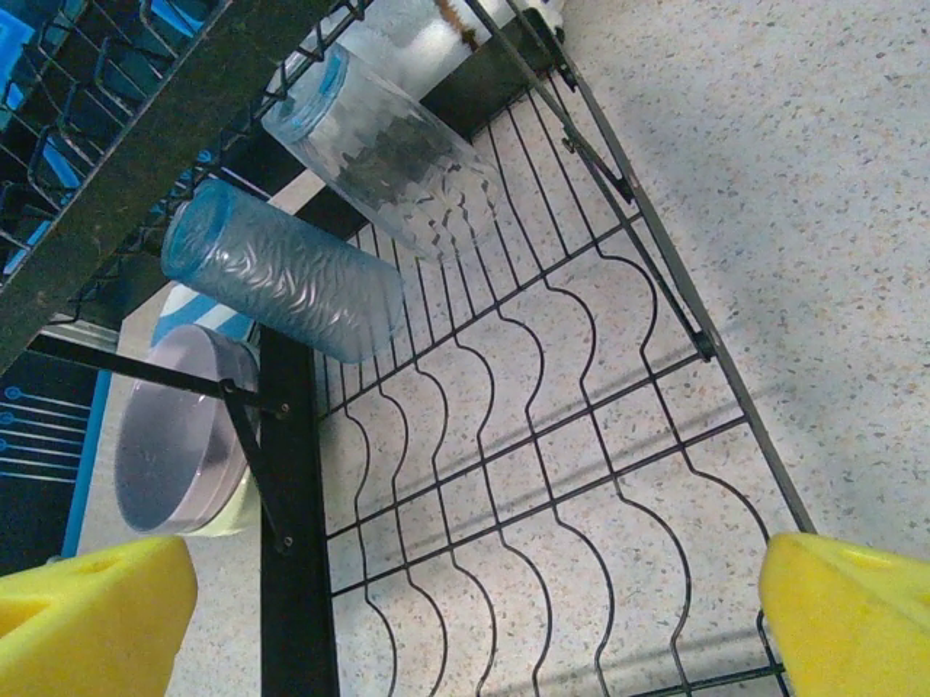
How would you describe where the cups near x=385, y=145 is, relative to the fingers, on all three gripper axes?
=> left: 5.0 centimeters, up: 3.5 centimeters, forward: 28.2 centimeters
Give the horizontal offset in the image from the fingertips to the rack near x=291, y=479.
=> left: 12.1 centimeters
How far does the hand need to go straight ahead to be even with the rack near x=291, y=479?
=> 23.8 centimeters
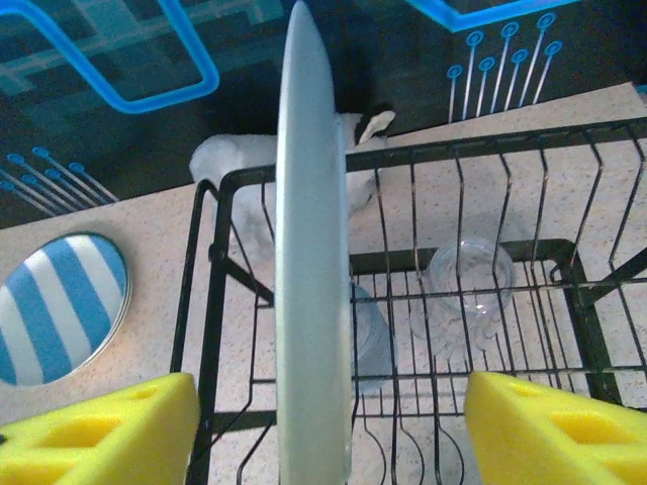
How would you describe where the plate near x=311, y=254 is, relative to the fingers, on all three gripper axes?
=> left: 0.4 centimeters, up: 3.8 centimeters, back: 0.2 centimeters
